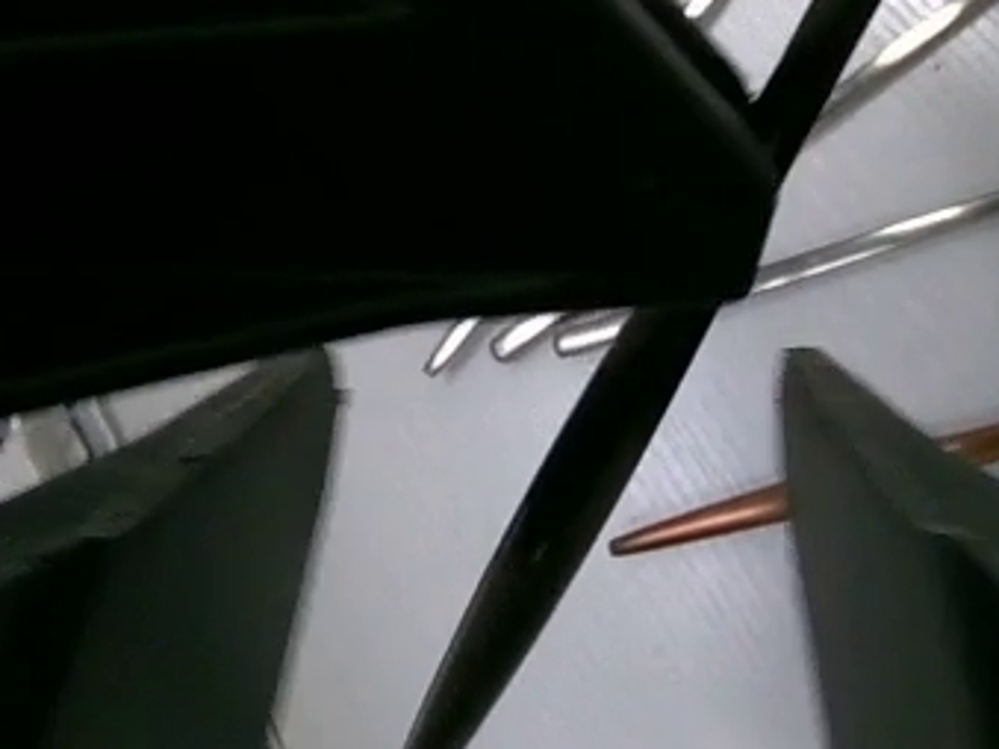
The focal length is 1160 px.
The dark stick near (620, 420) is located 36 mm from the end effector's fingertips.
